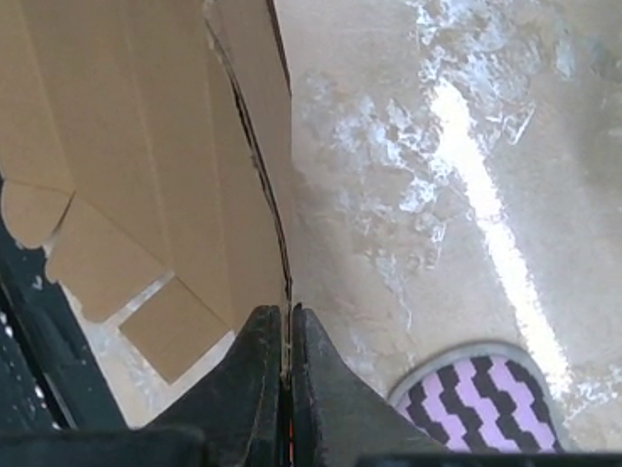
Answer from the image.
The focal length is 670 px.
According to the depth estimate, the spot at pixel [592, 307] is 363 mm from the camera.
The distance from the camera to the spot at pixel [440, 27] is 351 mm.
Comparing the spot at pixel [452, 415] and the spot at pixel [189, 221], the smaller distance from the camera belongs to the spot at pixel [189, 221].
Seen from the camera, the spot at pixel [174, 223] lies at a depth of 290 mm.
